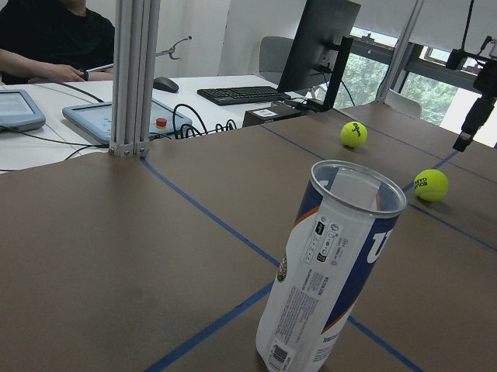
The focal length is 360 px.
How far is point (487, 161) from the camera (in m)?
1.14
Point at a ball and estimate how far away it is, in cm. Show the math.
Position in the image: (430, 182)
Edge pixels: (431, 169), (431, 201)
Apparent size = 201 - 169 = 32 px
Physical size ~ 7.0 cm
Distance from the camera = focal length * physical size / apparent size = 360 * 7.0 / 32 = 78.8 cm
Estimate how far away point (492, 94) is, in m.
0.65
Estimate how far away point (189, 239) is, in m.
0.51
